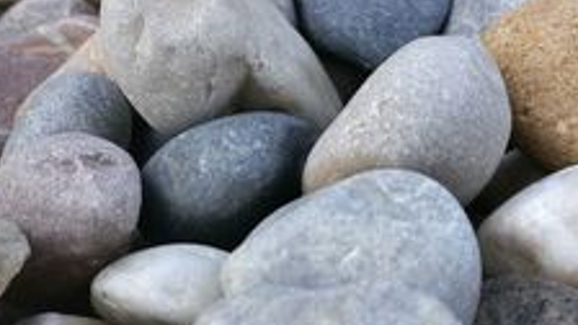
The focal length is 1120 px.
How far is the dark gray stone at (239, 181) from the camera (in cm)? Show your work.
Edges: (141, 180), (299, 180)
Physical size ≈ 2.3 cm
Size in the image = 299 − 141 = 158 px
Distance = focal length × physical size / size in the image = 1120 × 2.3 / 158 = 16.3 cm
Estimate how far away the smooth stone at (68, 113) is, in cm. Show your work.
Edges: (14, 119), (133, 113)
Physical size ≈ 2.0 cm
Size in the image = √((133 − 14)² + (119 − 113)²) = 119 px
Distance = focal length × physical size / size in the image = 1120 × 2.0 / 119 = 18.8 cm
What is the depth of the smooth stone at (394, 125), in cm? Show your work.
Edges: (314, 143), (509, 143)
Physical size ≈ 2.7 cm
Size in the image = 509 − 314 = 195 px
Distance = focal length × physical size / size in the image = 1120 × 2.7 / 195 = 15.5 cm
